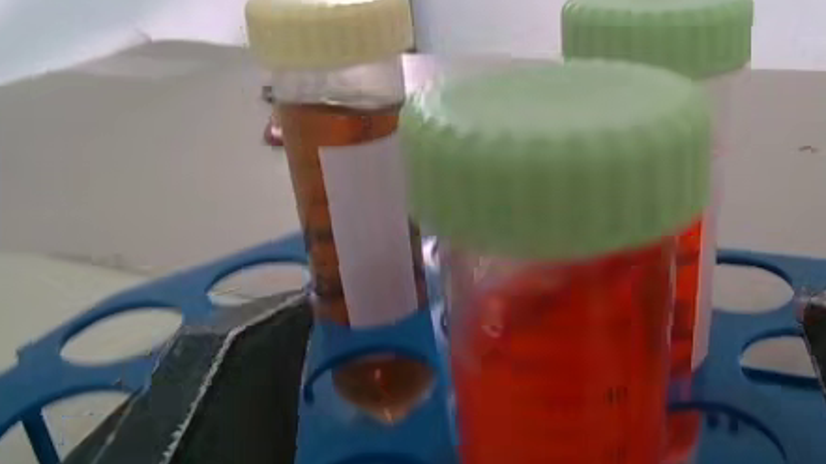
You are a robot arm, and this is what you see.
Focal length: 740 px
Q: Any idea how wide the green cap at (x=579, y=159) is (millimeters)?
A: approx. 34 millimeters
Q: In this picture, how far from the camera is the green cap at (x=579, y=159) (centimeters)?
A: approx. 7.4 centimeters
